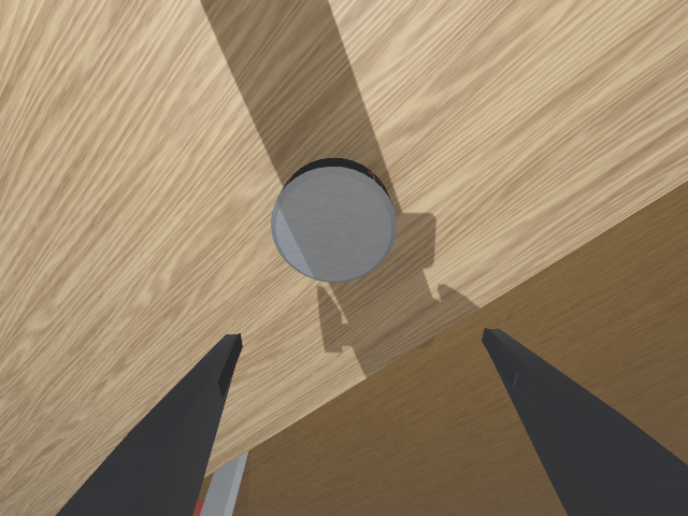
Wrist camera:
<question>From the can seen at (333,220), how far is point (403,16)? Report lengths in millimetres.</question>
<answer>124 mm</answer>
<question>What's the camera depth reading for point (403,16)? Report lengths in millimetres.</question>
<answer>179 mm</answer>
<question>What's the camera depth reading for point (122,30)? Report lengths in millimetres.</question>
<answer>182 mm</answer>
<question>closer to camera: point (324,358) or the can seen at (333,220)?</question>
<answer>The can seen at (333,220)</answer>
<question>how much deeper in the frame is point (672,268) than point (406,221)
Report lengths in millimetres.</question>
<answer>885 mm</answer>
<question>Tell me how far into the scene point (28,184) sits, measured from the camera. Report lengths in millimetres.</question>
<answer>227 mm</answer>
